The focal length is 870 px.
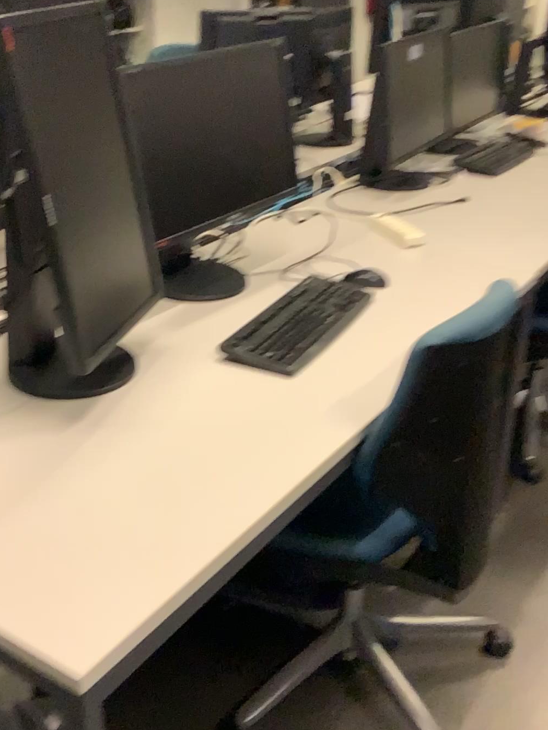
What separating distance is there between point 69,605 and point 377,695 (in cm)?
101

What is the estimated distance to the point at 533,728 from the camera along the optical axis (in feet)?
6.07

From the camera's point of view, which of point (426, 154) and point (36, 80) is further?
point (426, 154)

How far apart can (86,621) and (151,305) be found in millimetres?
959

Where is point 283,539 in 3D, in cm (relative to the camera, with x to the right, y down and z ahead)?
(2, 34, 170)

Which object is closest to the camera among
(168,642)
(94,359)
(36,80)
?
(36,80)

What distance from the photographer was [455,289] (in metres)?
2.12

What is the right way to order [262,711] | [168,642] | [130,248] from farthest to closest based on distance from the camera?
[168,642]
[262,711]
[130,248]

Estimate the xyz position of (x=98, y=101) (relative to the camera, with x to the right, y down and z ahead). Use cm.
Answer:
(-32, -48, 157)

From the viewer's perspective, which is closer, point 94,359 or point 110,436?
point 110,436

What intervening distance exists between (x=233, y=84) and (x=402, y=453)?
976 mm

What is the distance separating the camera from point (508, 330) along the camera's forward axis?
5.07ft

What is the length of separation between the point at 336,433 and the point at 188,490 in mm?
303

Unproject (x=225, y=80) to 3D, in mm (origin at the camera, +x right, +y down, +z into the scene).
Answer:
(-109, -642, 1944)

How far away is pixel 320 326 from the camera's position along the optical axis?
6.11 feet

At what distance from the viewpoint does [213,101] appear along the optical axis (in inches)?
75.6

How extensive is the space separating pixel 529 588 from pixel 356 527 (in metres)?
0.75

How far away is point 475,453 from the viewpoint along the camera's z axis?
162 centimetres

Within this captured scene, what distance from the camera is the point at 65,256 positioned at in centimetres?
145

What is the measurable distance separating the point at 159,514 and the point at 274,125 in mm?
1159

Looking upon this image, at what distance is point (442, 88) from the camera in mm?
3258

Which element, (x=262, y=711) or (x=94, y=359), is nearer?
(x=94, y=359)

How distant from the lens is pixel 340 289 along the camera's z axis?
6.76 ft
